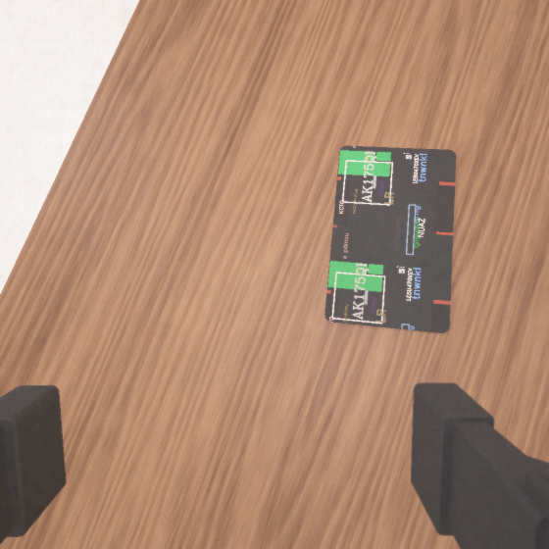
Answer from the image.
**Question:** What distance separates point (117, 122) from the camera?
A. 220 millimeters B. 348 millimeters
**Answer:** A.

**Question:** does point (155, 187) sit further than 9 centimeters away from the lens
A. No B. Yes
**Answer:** B.

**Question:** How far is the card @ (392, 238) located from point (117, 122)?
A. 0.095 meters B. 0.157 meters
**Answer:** B.

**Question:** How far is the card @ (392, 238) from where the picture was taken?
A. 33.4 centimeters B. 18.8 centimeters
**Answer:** B.

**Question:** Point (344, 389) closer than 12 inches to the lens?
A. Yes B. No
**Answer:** A.

